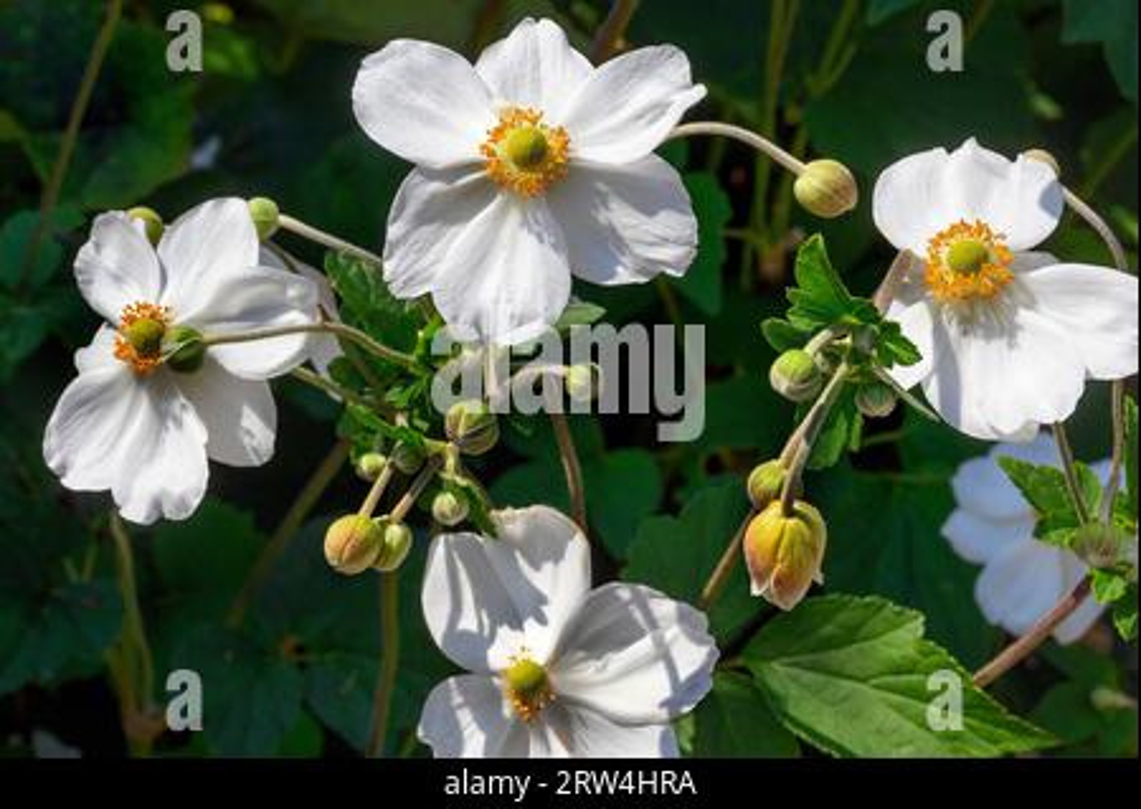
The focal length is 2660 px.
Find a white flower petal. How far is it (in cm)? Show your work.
Pixel: (967, 196)
Opposite edges: (873, 199), (1061, 196)
Span in pixels = √((1061 − 873)² + (199 − 196)²) = 188 px
Actual span ≈ 4.1 cm
Distance from the camera = focal length × actual span / span in pixels = 2660 × 4.1 / 188 = 58.0 cm
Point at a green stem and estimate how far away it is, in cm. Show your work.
Pixel: (315, 330)
Opposite edges: (206, 336), (414, 358)
Span in pixels = √((414 − 206)² + (358 − 336)²) = 209 px
Actual span ≈ 4.5 cm
Distance from the camera = focal length × actual span / span in pixels = 2660 × 4.5 / 209 = 57.3 cm
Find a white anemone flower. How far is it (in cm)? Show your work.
Pixel: (528, 173)
Opposite edges: (381, 145), (678, 176)
Span in pixels = √((678 − 381)² + (176 − 145)²) = 299 px
Actual span ≈ 6.5 cm
Distance from the camera = focal length × actual span / span in pixels = 2660 × 6.5 / 299 = 57.8 cm
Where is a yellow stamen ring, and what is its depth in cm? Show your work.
Pixel: (526, 153)
Opposite edges: (500, 112), (554, 183)
Span in pixels = √((554 − 500)² + (183 − 112)²) = 89 px
Actual span ≈ 1.9 cm
Distance from the camera = focal length × actual span / span in pixels = 2660 × 1.9 / 89 = 56.8 cm
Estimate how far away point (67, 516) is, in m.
0.743
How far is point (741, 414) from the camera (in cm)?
73.3
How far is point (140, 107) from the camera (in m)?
0.818
